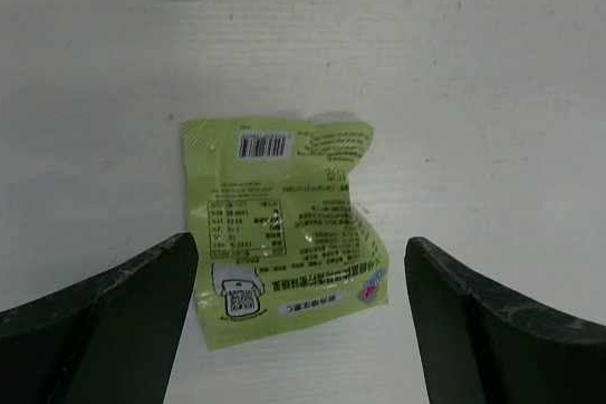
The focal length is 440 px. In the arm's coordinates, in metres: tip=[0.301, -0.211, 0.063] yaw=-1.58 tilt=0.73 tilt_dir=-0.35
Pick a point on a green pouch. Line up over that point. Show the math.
Green pouch: pixel (284, 231)
Going straight down, the gripper lands at: (280, 222)
Offset right in the image ≈ 0.002 m
Offset up in the image ≈ -0.004 m
Image right, in the arm's axes = (cos(yaw), sin(yaw)) = (cos(-1.58), sin(-1.58)) = (-0.009, -1.000)
Image up, in the arm's axes = (-sin(yaw), cos(yaw)) = (1.000, -0.009)
Move = offset right × image right + offset up × image up = 0.002 × (-0.009, -1.000) + (-0.004) × (1.000, -0.009) = (-0.004, -0.002) m
New position = tip + move = (0.301, -0.211) + (-0.004, -0.002) = (0.297, -0.213) m
Distance to move = √((-0.004)² + (-0.002)²) = 0.004 m
Lined up already (within 0.02 m)? 0.004 < 0.02, so yes
